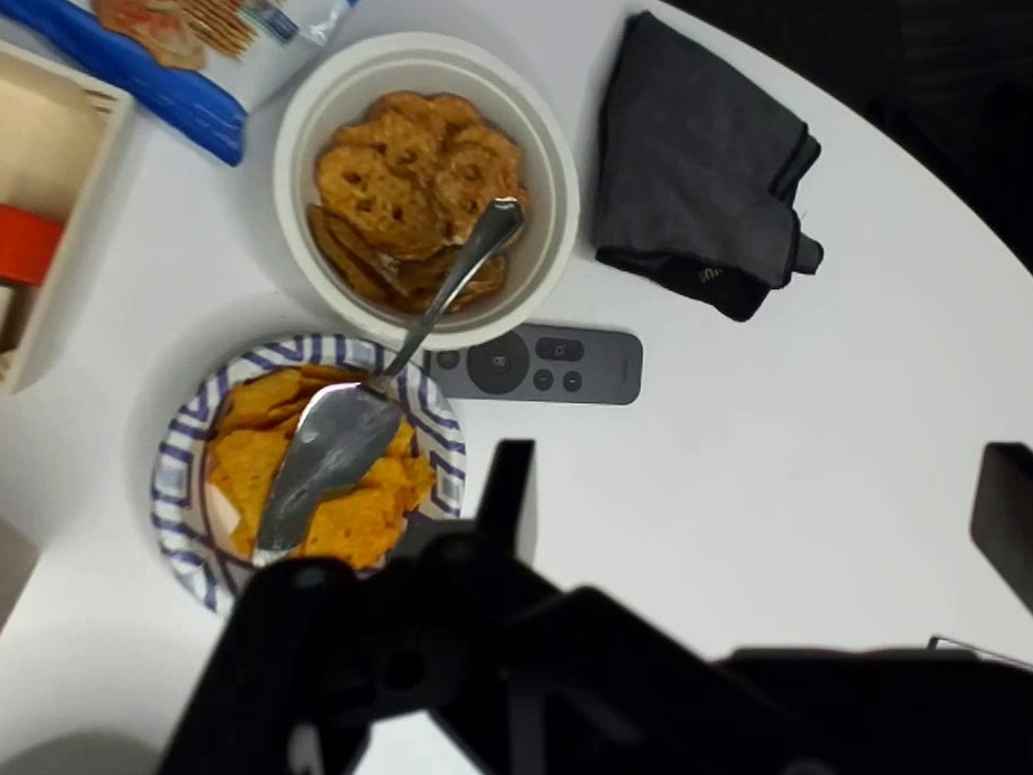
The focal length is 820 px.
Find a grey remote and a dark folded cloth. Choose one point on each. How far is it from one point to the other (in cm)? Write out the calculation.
Grey remote: pixel (571, 365), depth: about 50.2 cm
Dark folded cloth: pixel (705, 172), depth: about 51.0 cm
Offset in the image plane: about 14.6 cm
Depth offset = 51.0 - 50.2 = 0.8 cm
Straight-line distance = sqrt(offset in the image plane^2 + depth offset^2) = sqrt(14.6^2 + 0.8^2) = 14.6 cm
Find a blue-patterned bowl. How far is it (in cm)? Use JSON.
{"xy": [170, 485], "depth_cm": 38.3}
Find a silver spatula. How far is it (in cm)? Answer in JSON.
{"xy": [336, 446], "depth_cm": 42.3}
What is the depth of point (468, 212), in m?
0.442
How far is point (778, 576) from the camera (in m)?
0.599
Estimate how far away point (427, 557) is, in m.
0.113
